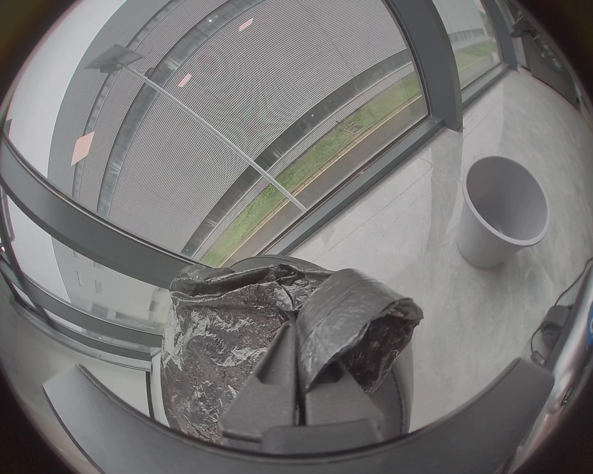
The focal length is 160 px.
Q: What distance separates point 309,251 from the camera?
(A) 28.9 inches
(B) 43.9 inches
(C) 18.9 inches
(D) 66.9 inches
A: A
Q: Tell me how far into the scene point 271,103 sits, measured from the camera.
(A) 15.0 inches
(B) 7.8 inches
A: A
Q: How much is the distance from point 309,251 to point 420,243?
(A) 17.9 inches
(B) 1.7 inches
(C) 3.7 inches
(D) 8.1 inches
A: A
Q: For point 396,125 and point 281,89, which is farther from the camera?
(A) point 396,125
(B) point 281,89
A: A
